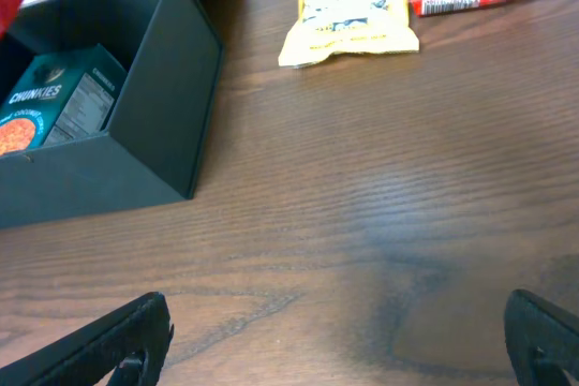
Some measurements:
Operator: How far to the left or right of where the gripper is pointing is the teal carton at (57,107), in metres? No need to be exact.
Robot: 0.23 metres to the left
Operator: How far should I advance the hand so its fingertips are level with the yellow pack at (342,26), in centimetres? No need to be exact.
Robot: 23 centimetres
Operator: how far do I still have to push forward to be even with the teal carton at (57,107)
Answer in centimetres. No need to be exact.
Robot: 21 centimetres
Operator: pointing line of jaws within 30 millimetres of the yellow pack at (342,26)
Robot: No
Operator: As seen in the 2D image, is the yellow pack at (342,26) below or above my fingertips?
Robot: Above
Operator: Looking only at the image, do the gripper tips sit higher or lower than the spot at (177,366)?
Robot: Higher
